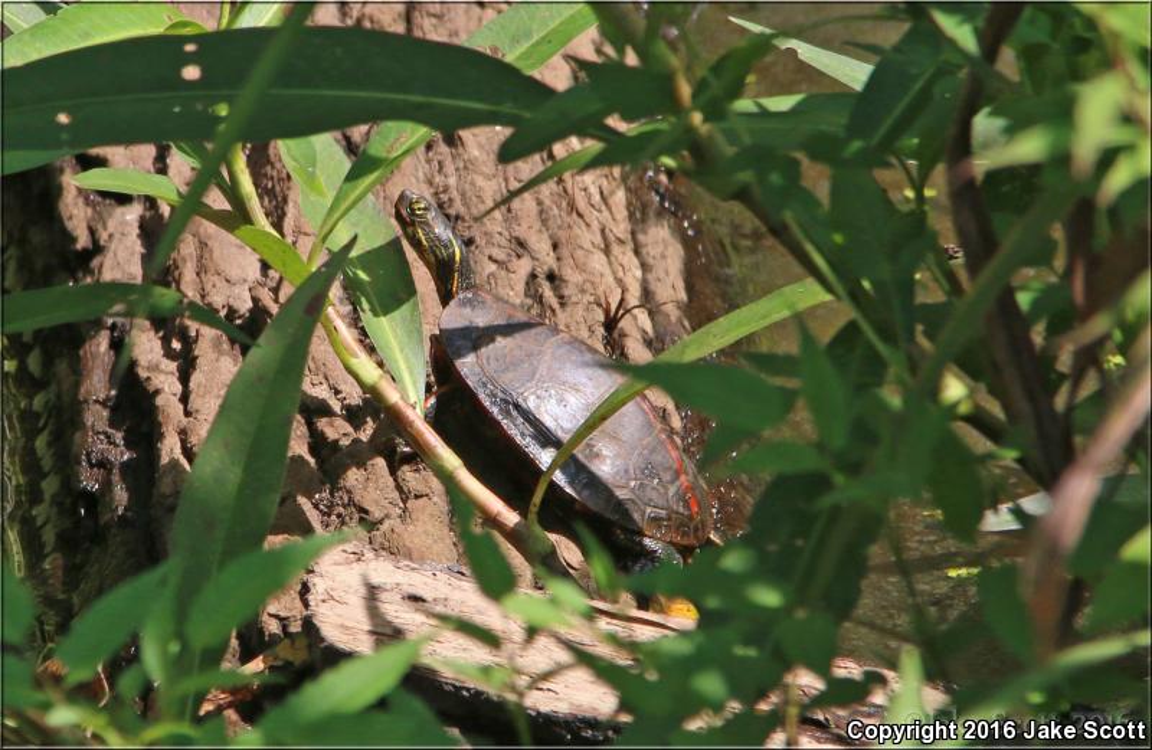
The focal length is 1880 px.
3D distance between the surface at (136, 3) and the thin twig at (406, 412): 20 cm
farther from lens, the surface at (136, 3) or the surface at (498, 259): the surface at (498, 259)
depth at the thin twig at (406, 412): 79 cm
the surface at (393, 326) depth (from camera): 83 cm
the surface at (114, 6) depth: 73 cm
